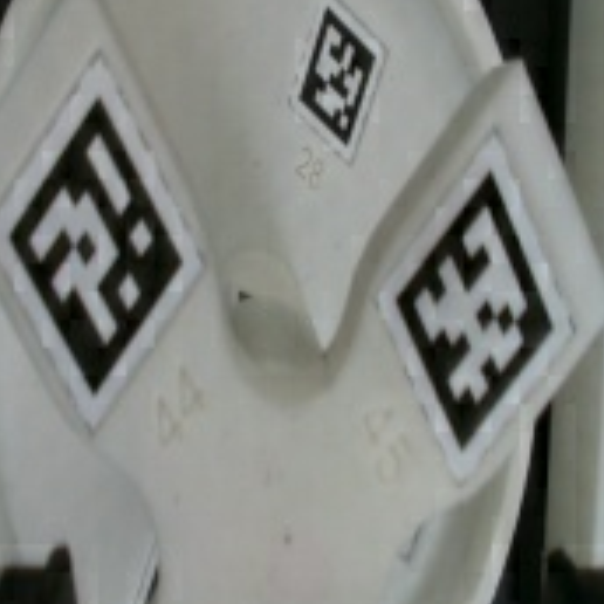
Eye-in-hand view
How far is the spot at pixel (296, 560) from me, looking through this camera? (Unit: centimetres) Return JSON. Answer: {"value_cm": 9.7}
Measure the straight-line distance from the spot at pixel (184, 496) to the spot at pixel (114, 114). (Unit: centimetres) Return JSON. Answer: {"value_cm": 3.7}
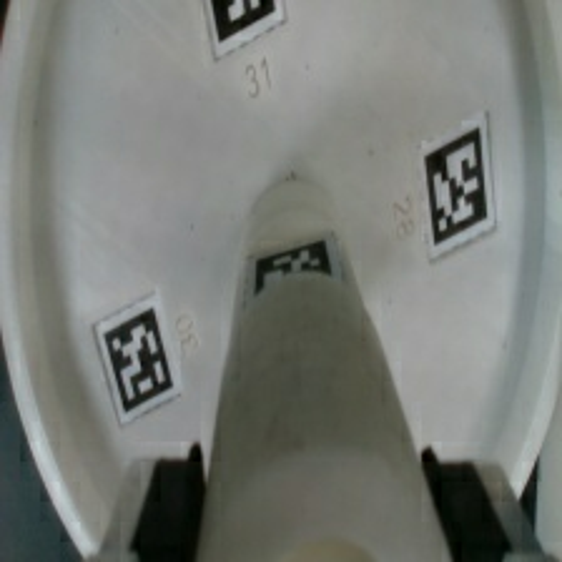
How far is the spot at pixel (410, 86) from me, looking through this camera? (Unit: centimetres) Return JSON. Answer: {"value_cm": 13.4}
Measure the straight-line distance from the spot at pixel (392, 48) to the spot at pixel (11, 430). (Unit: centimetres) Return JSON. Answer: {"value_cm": 16.7}
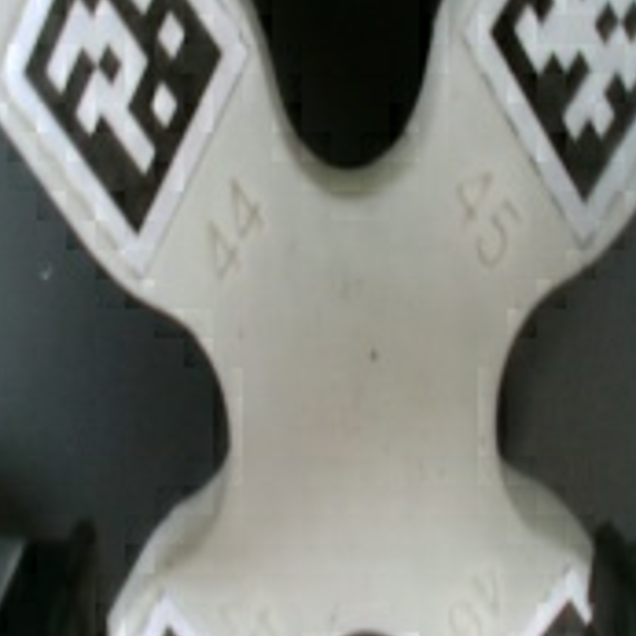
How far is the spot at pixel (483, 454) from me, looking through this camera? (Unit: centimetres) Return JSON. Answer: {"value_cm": 8.7}
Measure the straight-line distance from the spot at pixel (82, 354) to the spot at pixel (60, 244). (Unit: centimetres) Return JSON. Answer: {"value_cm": 1.5}
